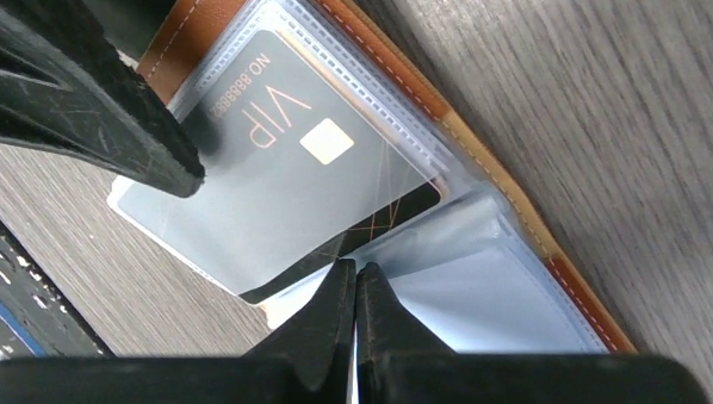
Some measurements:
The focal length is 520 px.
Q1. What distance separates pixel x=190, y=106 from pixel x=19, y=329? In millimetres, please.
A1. 251 millimeters

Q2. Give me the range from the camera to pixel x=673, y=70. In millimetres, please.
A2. 96 millimeters

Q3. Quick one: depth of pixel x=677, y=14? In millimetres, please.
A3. 92 millimeters

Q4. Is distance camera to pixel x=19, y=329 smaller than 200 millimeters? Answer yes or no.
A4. no

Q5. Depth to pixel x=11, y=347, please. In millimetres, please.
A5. 307 millimeters

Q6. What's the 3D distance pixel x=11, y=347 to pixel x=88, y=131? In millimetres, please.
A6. 265 millimeters

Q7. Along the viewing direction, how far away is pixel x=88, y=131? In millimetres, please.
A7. 112 millimeters

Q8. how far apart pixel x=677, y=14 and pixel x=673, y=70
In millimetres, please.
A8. 10 millimeters

